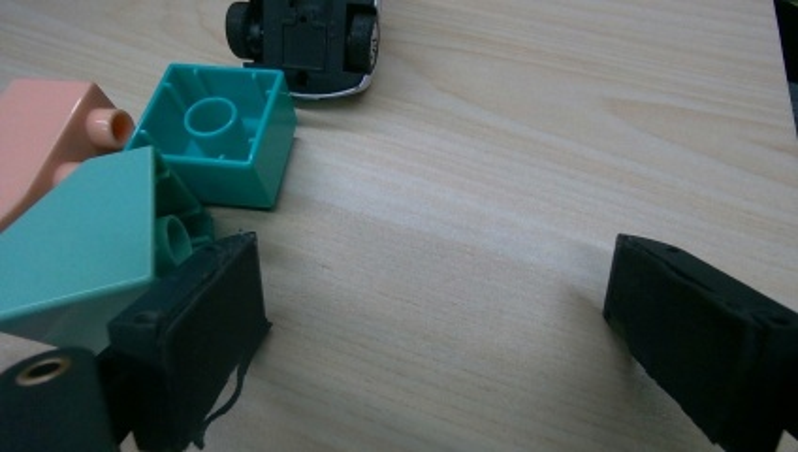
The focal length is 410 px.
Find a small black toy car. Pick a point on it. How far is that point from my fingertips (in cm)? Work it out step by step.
Where the fingertips would meet: at (430, 249), depth ≈ 11.2 cm
Small black toy car: at (307, 36), depth ≈ 11.7 cm
Forward = object depth - fingertip depth = 11.7 - 11.2 = 0.5 cm
Right of the fingertips ≈ -3.5 cm
Down from the fingertips ≈ -6.1 cm
Total distance = √(forward² + right² + down²) = √(0.5² + (-3.5)² + (-6.1)²) = 7.1 cm
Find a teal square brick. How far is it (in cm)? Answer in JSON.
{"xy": [221, 136], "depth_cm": 10.1}
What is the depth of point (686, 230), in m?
0.11
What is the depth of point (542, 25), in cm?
15.3
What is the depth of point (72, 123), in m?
0.09
